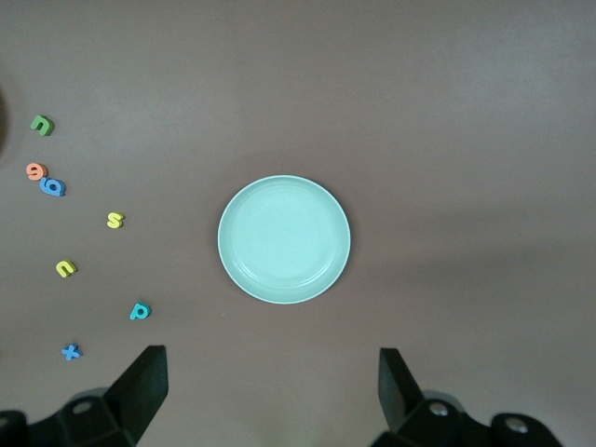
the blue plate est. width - 19.7 centimetres
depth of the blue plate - 55.5 centimetres
